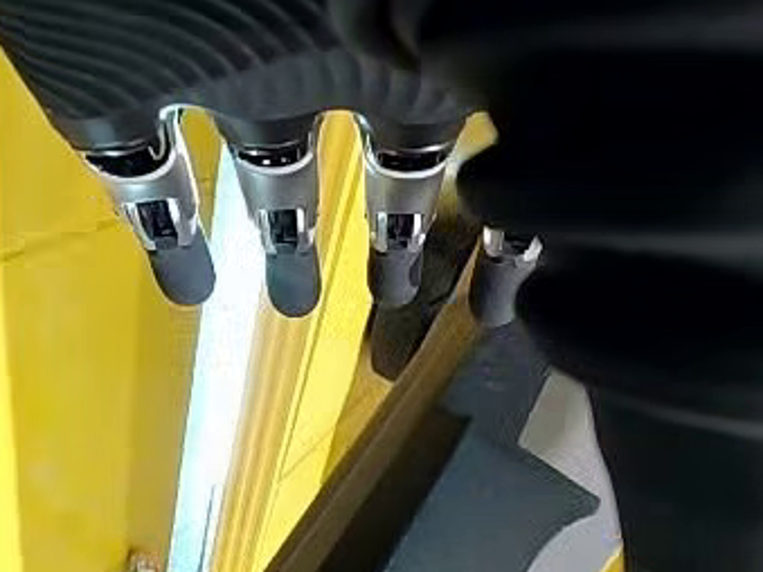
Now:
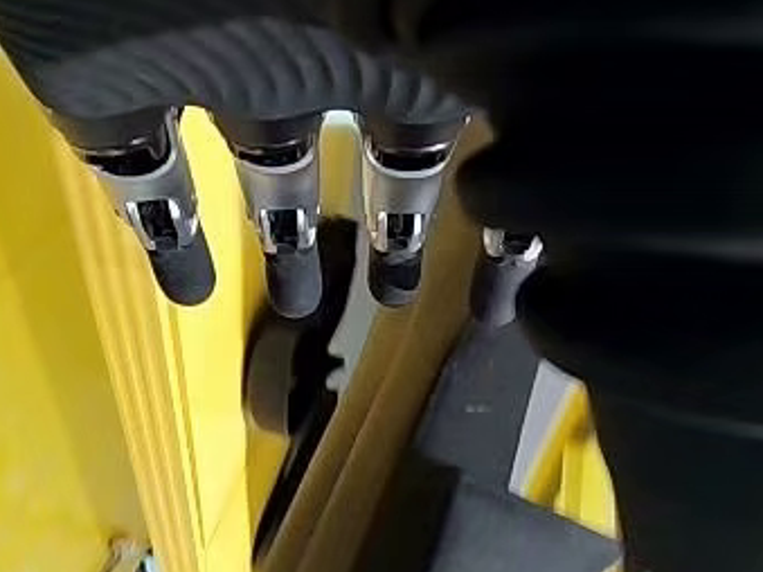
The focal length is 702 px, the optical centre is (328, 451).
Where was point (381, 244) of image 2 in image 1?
on the gripper
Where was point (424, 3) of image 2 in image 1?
on the gripper
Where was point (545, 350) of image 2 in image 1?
on the gripper
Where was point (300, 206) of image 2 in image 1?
on the gripper
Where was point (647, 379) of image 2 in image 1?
on the gripper
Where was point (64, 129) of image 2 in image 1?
on the gripper
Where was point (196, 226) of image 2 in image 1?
on the gripper
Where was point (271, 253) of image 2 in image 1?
on the gripper
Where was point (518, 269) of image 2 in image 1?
on the gripper
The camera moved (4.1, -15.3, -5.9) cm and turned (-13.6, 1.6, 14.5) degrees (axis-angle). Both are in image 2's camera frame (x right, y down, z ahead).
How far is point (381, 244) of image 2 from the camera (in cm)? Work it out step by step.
Same point in image 1: it moves with the camera, so can't triangulate
Depth ≈ 15.6 cm
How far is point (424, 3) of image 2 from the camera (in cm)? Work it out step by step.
Same point in image 1: it moves with the camera, so can't triangulate
Depth ≈ 5.4 cm
